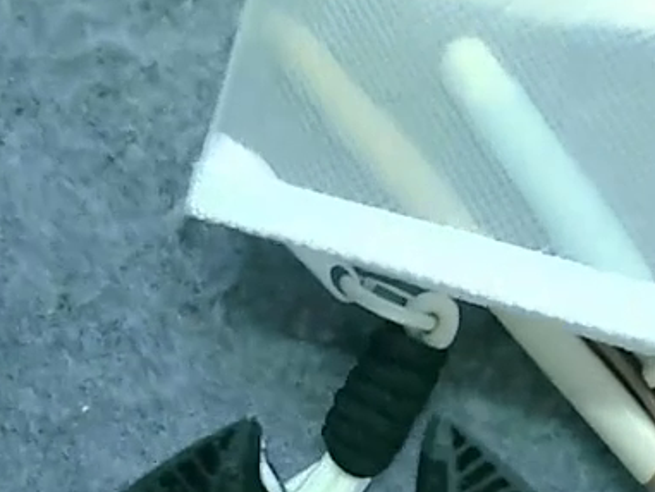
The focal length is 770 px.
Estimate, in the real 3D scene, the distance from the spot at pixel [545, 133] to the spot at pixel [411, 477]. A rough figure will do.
Around 81 mm.
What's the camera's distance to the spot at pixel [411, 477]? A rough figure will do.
Around 171 mm.
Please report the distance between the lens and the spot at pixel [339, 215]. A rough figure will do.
Around 142 mm.
